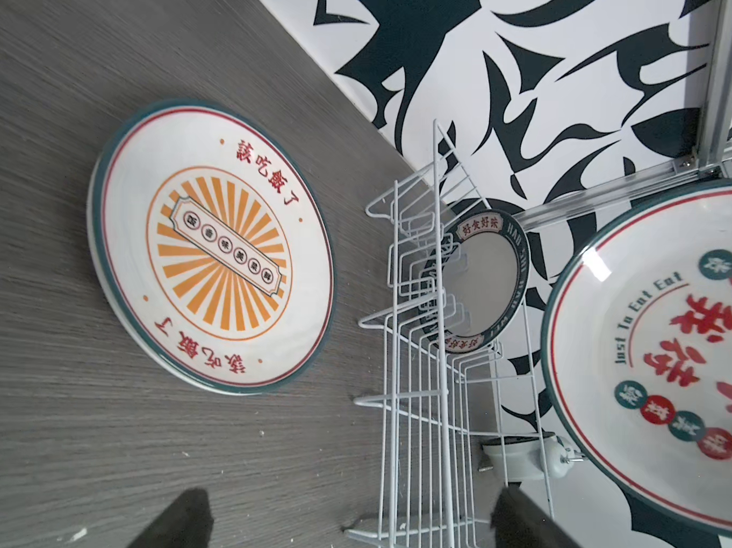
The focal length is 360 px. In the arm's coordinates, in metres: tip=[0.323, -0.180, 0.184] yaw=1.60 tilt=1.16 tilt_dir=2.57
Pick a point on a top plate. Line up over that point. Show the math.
Top plate: pixel (698, 318)
Spot straight below the gripper: (345, 510)
Gap right in the picture ~ 0.231 m
Gap up in the picture ~ 0.092 m
Picture right, in the arm's axes = (cos(yaw), sin(yaw)) = (cos(1.60), sin(1.60)) = (-0.029, 1.000)
Picture up, in the arm's axes = (-sin(yaw), cos(yaw)) = (-1.000, -0.029)
Move = gap right * picture right + gap up * picture up = 0.231 * (-0.029, 1.000) + 0.092 * (-1.000, -0.029) = (-0.099, 0.228) m
Target = tip + move = (0.323, -0.180) + (-0.099, 0.228) = (0.224, 0.048) m
Length of the move = sqrt((-0.099)**2 + 0.228**2) = 0.249 m
Lined up before the move (within 0.02 m)? 0.249 >= 0.02, so no
